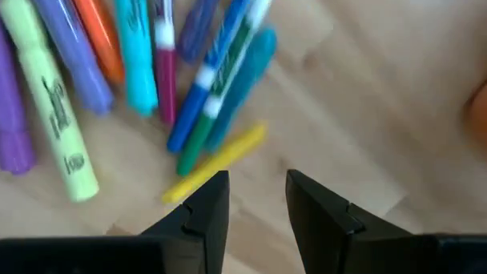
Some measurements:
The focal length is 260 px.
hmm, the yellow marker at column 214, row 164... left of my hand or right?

Left.

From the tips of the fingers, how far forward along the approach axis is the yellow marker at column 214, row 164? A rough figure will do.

The yellow marker at column 214, row 164: 7 centimetres.

